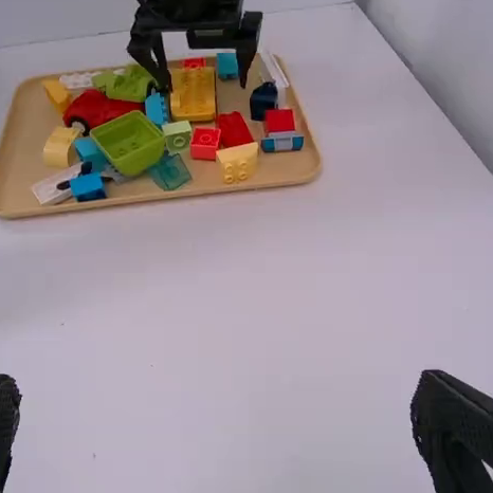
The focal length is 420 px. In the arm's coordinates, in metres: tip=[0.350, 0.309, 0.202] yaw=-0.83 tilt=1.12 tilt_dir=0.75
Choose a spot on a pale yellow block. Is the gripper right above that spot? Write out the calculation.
Pale yellow block: at (237, 161)
Where the gripper would land: below the image
Offset right in the image: about 0.015 m
Offset up in the image: about 0.313 m
Image right, in the arm's axes = (cos(yaw), sin(yaw)) = (cos(-0.83), sin(-0.83)) = (0.675, -0.738)
Image up, in the arm's axes = (-sin(yaw), cos(yaw)) = (0.738, 0.675)
Move = offset right * image right + offset up * image up = 0.015 * (0.675, -0.738) + 0.313 * (0.738, 0.675) = (0.241, 0.200) m
Goal = tip + move = (0.350, 0.309) + (0.241, 0.200) = (0.591, 0.509) m
Length of the move = sqrt(0.241^2 + 0.200^2) = 0.313 m
Lined up (within 0.02 m)? 0.313 >= 0.02, so no
